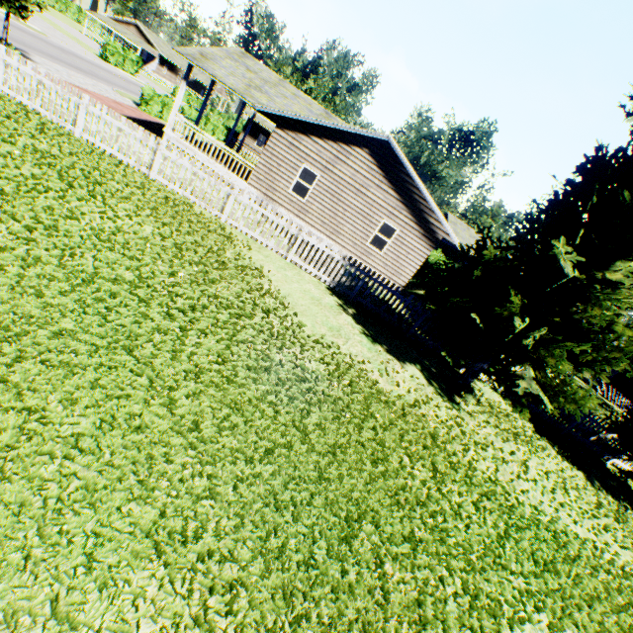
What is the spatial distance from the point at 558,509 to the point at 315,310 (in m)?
6.98

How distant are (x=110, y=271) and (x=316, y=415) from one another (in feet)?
12.7

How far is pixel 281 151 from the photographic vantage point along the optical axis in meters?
16.2

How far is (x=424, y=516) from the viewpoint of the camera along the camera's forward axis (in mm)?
4418

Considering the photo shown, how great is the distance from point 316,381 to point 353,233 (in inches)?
512

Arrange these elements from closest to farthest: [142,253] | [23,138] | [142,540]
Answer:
[142,540]
[142,253]
[23,138]

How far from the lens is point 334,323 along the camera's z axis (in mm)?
8383

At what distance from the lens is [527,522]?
5754 mm

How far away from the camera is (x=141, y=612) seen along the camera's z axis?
2.15 meters

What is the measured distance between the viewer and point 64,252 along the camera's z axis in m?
4.68

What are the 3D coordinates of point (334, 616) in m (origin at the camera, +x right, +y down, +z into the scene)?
(0.16, 2.60, 2.74)

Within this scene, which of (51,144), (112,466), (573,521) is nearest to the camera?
(112,466)

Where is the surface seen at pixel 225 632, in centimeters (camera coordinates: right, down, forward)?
(-67, 230, 231)

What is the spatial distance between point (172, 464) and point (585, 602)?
6518 mm

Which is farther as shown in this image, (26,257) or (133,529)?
(26,257)

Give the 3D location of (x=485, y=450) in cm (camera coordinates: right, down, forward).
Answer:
(385, 306, 723)

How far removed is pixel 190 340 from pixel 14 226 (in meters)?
2.96

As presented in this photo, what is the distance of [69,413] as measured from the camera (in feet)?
9.59

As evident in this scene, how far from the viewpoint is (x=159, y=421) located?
10.9 ft

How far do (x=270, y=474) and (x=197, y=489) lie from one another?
0.83m

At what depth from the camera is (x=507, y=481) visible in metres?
6.71

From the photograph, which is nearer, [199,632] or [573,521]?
[199,632]

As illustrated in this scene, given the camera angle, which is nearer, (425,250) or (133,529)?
(133,529)
